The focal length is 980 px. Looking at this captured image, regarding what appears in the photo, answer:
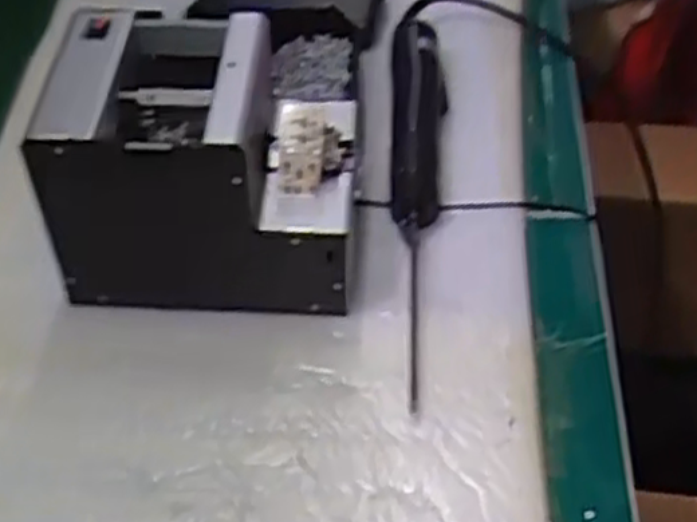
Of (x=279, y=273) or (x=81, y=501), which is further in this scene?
(x=279, y=273)

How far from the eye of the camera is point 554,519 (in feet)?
1.729

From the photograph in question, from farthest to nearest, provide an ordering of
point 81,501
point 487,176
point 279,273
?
point 487,176, point 279,273, point 81,501

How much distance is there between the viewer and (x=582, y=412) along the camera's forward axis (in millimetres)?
575

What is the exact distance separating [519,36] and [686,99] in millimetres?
723

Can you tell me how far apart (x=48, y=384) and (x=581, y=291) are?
0.338 metres

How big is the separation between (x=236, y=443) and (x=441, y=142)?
281 millimetres

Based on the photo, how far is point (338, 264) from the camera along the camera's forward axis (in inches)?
22.96

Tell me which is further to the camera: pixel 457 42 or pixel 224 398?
pixel 457 42

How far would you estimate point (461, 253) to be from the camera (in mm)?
648

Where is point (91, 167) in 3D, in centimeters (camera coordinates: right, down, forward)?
(-13.8, -5.0, 52.4)

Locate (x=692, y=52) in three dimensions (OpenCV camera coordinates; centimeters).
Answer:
(48.6, -29.5, 142.6)

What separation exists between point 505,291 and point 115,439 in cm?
26.0

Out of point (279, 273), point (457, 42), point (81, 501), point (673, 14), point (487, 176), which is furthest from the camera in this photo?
point (673, 14)

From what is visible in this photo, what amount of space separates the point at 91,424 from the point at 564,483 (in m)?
0.270

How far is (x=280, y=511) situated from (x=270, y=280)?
14.3cm

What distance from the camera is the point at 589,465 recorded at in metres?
0.552

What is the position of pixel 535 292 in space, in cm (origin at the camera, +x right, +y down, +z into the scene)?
(11.9, 2.0, 63.2)

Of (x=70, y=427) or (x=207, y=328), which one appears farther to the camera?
(x=207, y=328)

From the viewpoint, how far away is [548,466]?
0.550m

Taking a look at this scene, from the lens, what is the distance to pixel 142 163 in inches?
20.52

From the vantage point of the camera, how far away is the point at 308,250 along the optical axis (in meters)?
0.573

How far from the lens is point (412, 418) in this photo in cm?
55.6
